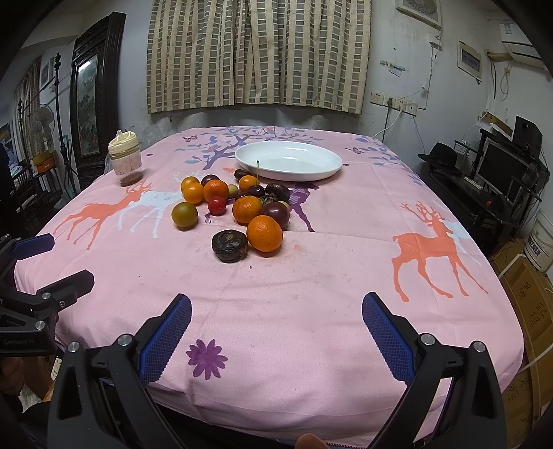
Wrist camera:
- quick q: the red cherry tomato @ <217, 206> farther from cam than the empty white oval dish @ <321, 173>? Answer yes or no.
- no
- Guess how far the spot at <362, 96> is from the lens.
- 0.943 m
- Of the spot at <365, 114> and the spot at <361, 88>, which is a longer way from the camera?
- the spot at <365, 114>
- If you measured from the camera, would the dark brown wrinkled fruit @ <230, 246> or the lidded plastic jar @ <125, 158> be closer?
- the dark brown wrinkled fruit
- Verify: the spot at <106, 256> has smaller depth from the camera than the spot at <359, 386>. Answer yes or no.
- no
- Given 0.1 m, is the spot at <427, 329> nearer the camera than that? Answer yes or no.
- no
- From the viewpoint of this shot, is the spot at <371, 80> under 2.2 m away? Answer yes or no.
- yes
